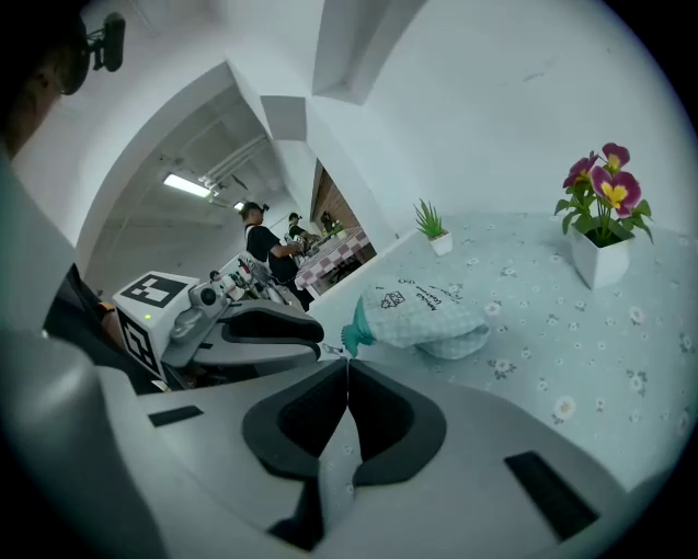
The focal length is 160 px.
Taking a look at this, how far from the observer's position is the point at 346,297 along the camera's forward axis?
484mm

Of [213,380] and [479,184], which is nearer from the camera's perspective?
[213,380]

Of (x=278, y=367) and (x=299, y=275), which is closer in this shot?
(x=278, y=367)

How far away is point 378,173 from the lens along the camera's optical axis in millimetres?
622

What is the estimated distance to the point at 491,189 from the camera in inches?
13.74

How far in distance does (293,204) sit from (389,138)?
4.605 m

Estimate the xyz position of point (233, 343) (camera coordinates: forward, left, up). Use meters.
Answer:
(0.115, 0.095, -0.053)

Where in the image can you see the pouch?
[421,318]

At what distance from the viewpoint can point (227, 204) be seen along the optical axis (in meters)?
3.358

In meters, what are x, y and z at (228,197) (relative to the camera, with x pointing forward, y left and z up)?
(3.232, 2.910, 1.969)

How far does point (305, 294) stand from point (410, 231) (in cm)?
132.6

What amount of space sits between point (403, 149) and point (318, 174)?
4.010 feet

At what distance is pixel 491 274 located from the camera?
0.230 m

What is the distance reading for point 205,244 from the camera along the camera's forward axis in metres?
4.228

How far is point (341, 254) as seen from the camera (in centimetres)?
132.2

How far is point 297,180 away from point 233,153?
4.223 ft

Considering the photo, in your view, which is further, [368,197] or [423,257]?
[368,197]

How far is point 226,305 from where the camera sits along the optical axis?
160 millimetres
